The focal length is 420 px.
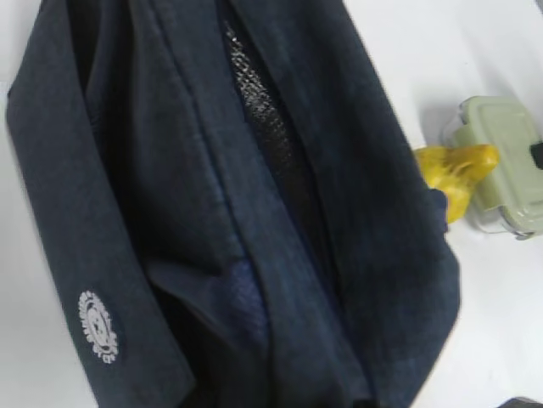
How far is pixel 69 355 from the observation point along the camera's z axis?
30.9 centimetres
